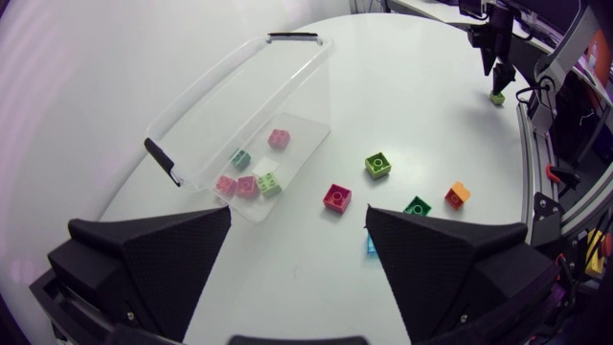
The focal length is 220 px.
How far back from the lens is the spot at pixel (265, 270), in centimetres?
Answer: It's roughly 28 centimetres from the lens.
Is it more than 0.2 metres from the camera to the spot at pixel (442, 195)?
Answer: Yep
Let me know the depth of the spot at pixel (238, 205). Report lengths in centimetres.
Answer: Somewhere near 27 centimetres.
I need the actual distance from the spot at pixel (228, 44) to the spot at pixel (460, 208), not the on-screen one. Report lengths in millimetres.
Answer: 800 millimetres or so.
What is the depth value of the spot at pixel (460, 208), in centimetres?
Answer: Roughly 26 centimetres.
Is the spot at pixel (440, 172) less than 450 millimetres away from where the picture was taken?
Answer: Yep
